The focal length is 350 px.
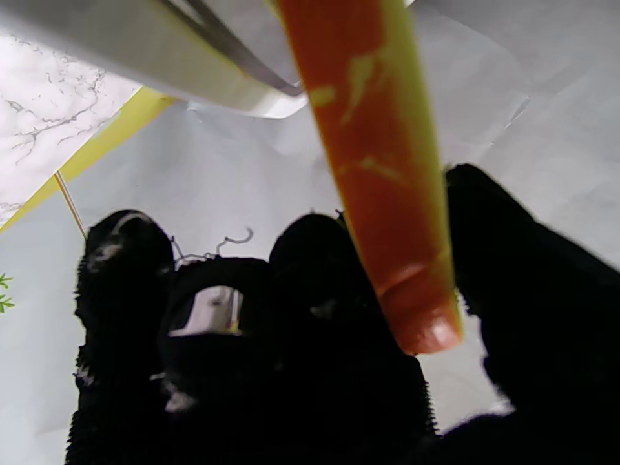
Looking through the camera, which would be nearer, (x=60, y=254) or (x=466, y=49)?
(x=60, y=254)

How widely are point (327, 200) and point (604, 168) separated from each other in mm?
459

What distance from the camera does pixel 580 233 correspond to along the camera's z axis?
1.931 ft

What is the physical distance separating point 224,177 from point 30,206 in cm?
31.1

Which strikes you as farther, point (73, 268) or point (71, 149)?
point (73, 268)

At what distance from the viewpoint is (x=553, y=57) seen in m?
0.60

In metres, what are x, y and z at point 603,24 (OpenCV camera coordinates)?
(0.484, -0.344, 0.597)

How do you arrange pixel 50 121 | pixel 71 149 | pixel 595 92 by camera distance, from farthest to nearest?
1. pixel 595 92
2. pixel 71 149
3. pixel 50 121

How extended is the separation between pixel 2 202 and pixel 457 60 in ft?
2.31

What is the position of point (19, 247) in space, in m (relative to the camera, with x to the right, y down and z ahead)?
(-0.460, 0.023, 0.535)

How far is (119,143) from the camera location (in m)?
0.59

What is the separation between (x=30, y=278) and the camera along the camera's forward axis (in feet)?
1.78

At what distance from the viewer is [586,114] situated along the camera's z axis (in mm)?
592

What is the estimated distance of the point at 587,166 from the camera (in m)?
0.59

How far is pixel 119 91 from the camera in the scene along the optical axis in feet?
1.12

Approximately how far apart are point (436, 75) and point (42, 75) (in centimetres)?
60.8

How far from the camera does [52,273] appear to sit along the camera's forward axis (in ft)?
1.83

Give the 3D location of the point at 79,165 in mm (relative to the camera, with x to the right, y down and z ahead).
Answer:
(-378, -110, 563)

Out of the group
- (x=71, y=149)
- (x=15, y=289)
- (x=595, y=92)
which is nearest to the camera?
(x=71, y=149)

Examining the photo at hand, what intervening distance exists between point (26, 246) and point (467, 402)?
0.78 metres

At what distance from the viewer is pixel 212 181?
0.64 m

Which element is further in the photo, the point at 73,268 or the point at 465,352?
the point at 465,352

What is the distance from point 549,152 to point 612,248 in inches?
7.27
